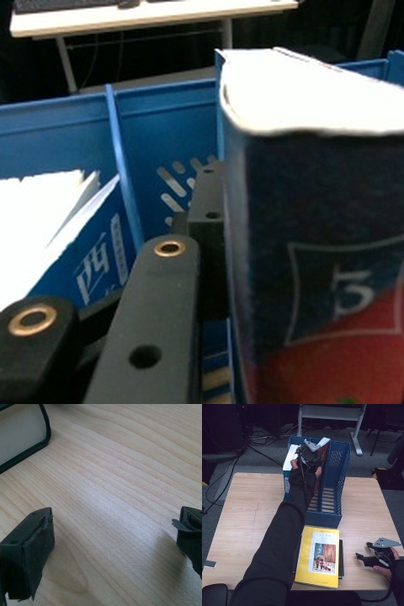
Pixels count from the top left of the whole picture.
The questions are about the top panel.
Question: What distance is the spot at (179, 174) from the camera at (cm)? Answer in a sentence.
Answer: From where the picture was taken, the spot at (179, 174) is about 22.6 cm away.

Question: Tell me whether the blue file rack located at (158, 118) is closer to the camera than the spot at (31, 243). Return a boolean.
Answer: False

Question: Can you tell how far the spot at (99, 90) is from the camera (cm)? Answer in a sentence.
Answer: From the lens, the spot at (99, 90) is about 175.2 cm away.

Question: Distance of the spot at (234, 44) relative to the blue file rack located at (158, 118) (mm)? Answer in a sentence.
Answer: The distance of the blue file rack located at (158, 118) from the spot at (234, 44) is about 1873 mm.

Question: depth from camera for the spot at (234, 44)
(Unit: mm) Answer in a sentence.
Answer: The estimated depth of the spot at (234, 44) from the camera is 1895 mm.

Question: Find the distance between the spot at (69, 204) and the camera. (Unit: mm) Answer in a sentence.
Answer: From the lens, the spot at (69, 204) is about 156 mm away.

